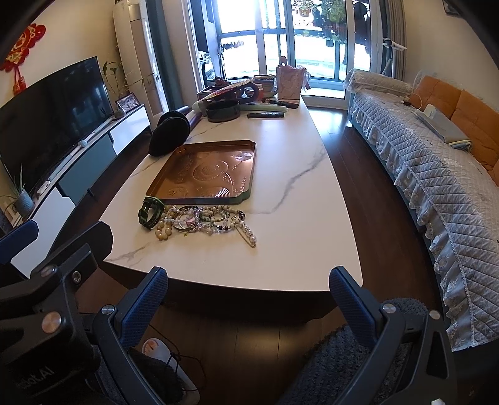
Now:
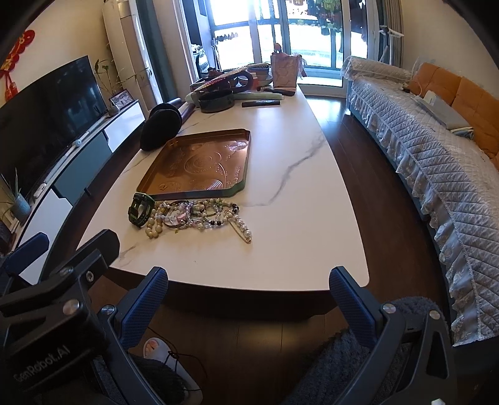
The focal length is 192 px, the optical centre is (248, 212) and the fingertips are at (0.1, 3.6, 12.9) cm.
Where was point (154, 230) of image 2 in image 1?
[163, 232]
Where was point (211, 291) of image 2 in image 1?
[216, 291]
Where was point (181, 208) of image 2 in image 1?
[191, 213]
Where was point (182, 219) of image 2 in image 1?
[191, 223]
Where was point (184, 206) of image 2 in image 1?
[193, 211]
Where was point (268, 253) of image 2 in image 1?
[271, 257]
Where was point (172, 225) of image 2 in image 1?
[181, 228]
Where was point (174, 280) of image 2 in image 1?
[182, 279]
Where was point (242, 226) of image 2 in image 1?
[247, 231]
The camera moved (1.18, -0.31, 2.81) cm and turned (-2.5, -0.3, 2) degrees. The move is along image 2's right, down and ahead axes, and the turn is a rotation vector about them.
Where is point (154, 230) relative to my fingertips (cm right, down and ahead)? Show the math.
Same point in image 1: (163, 232)
Lens distortion: too large to triangulate
Depth by eye ≈ 33.0 cm
Right of the camera ≈ -17.7 cm
Down from the camera ≈ 3.4 cm
From the fingertips = (right, down, depth) - fingertips = (-17.7, 3.4, 33.0) - (0.1, 3.6, 12.9) = (-17.8, -0.2, 20.1) cm
Would closing now pinch that exact spot? no
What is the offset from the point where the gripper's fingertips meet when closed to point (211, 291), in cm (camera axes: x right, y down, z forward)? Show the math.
Same point in image 1: (216, 291)
Lens distortion: too large to triangulate
Depth by eye ≈ 26.1 cm
Right of the camera ≈ -5.4 cm
Down from the camera ≈ 11.7 cm
From the fingertips = (right, down, depth) - fingertips = (-5.4, 11.7, 26.1) - (0.1, 3.6, 12.9) = (-5.5, 8.1, 13.2) cm
Would closing now pinch that exact spot? no
